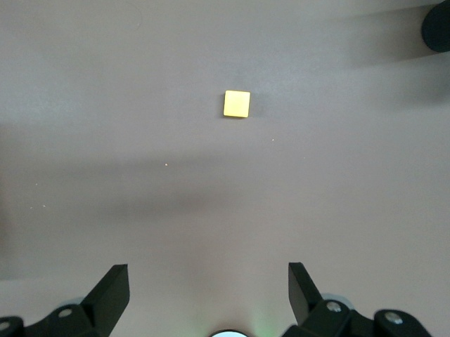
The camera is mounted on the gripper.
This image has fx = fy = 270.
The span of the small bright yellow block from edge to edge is 2 in.
